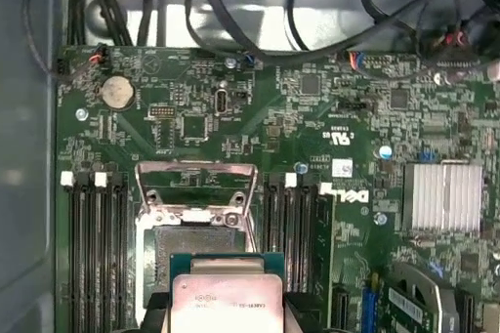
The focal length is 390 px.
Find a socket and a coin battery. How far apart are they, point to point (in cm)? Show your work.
Socket: pixel (195, 232), depth ≈ 24.9 cm
Coin battery: pixel (118, 91), depth ≈ 24.4 cm
Difference across the image ≈ 10.2 cm
Depth difference = 24.9 - 24.4 = 0.5 cm
Distance = sqrt(difference across the image^2 + depth difference^2) = sqrt(10.2^2 + 0.5^2) = 10.2 cm
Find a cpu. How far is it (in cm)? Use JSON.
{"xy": [228, 325], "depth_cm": 14.9}
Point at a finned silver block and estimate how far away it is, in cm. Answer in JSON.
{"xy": [445, 198], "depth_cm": 24.4}
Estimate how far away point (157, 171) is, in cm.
25.1
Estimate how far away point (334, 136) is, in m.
0.25
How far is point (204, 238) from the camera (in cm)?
24.9
